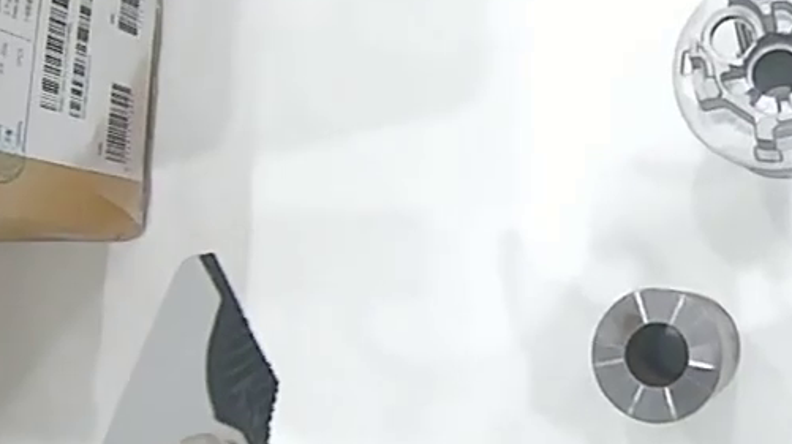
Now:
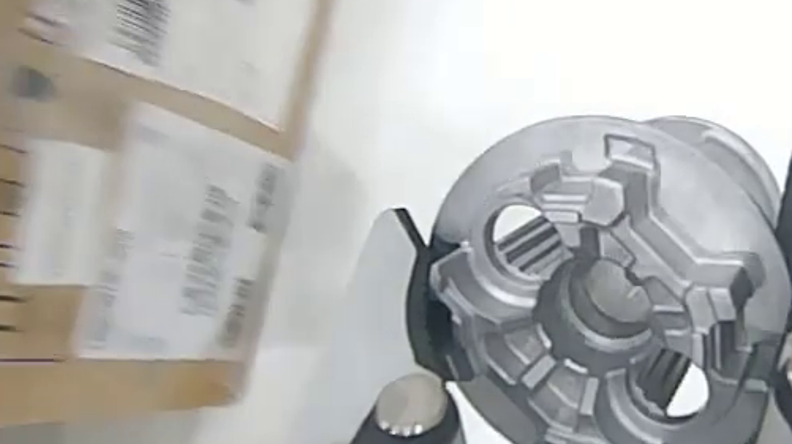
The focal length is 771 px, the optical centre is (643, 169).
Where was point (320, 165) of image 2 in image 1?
out of view
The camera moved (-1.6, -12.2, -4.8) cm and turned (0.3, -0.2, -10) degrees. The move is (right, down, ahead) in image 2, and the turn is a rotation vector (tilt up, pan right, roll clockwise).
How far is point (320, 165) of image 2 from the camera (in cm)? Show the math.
Same point in image 1: out of view, so can't triangulate
Depth ≈ 38.4 cm
